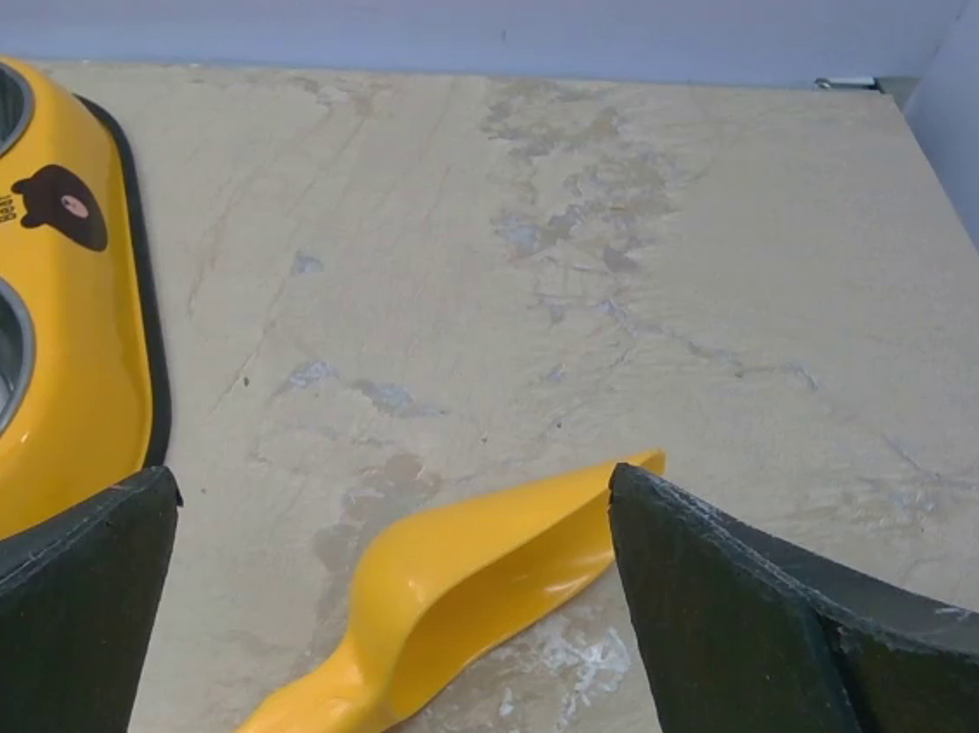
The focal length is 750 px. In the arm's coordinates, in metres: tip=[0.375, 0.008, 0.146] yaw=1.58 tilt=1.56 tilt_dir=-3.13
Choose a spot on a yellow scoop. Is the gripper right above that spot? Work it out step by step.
Yellow scoop: at (461, 574)
Spot straight below the gripper: (398, 702)
Offset right in the picture ≈ 0.018 m
Offset up in the picture ≈ 0.026 m
Picture right, in the arm's axes = (cos(yaw), sin(yaw)) = (cos(1.58), sin(1.58)) = (-0.009, 1.000)
Picture up, in the arm's axes = (-sin(yaw), cos(yaw)) = (-1.000, -0.009)
Move = offset right * picture right + offset up * picture up = 0.018 * (-0.009, 1.000) + 0.026 * (-1.000, -0.009) = (-0.026, 0.018) m
New position = tip + move = (0.375, 0.008) + (-0.026, 0.018) = (0.349, 0.026) m
Distance to move = sqrt((-0.026)^2 + 0.018^2) = 0.032 m
Lined up (within 0.02 m)? 0.032 >= 0.02, so no
